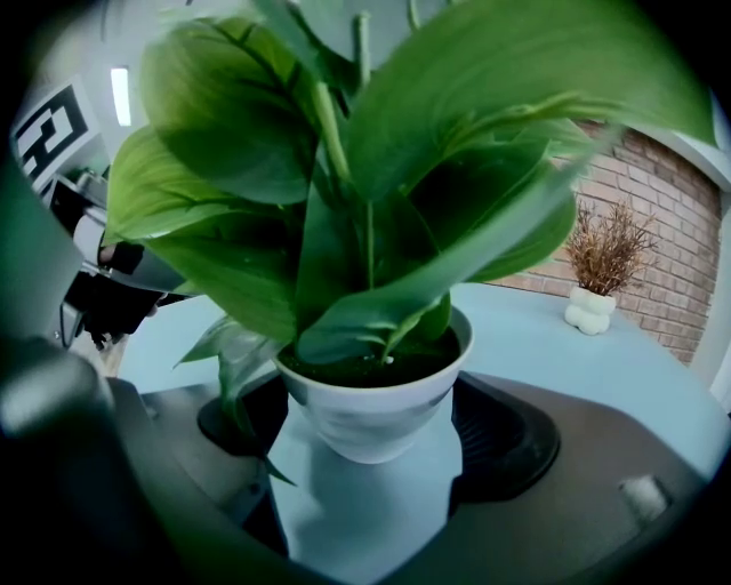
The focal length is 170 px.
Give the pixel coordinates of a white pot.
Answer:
(371, 406)

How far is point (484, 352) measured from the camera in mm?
194

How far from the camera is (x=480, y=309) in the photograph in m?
0.32

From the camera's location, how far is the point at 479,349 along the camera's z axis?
7.94 inches
